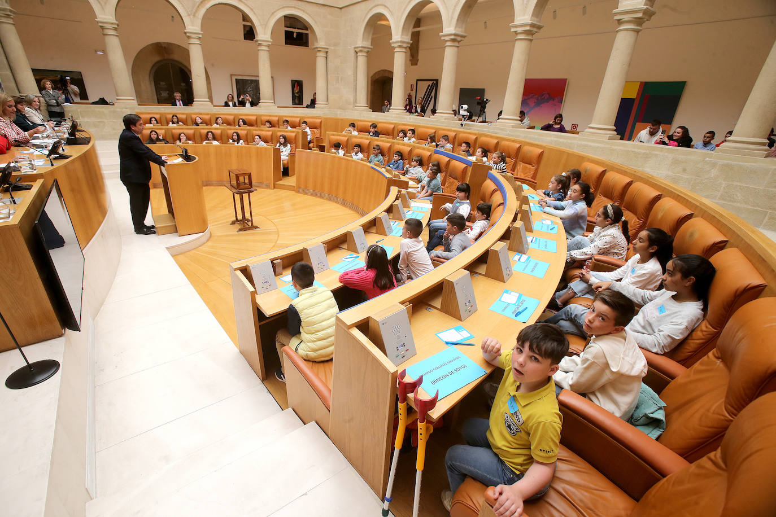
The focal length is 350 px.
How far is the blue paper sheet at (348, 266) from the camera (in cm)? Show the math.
Edge pixels: (331, 269), (362, 261)
True size ≈ 26.9 cm
Size in pixels = sqrt((362 - 331)^2 + (269 - 261)^2) = 32 px
Depth = focal length * true size / size in pixels = 350 * 26.9 / 32 = 294.2 cm
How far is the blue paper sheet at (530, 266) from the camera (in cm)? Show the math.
Edge pixels: (511, 259), (547, 269)
True size ≈ 29.2 cm
Size in pixels = sqrt((547 - 511)^2 + (269 - 259)^2) = 37 px
Depth = focal length * true size / size in pixels = 350 * 29.2 / 37 = 276.2 cm
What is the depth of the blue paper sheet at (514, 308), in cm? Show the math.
Edge pixels: (489, 308), (539, 301)
True size ≈ 31.4 cm
Size in pixels = sqrt((539 - 489)^2 + (308 - 301)^2) = 50 px
Depth = focal length * true size / size in pixels = 350 * 31.4 / 50 = 219.8 cm
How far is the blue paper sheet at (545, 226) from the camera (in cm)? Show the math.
Edge pixels: (534, 223), (557, 228)
True size ≈ 25.2 cm
Size in pixels = sqrt((557 - 534)^2 + (228 - 223)^2) = 24 px
Depth = focal length * true size / size in pixels = 350 * 25.2 / 24 = 367.5 cm
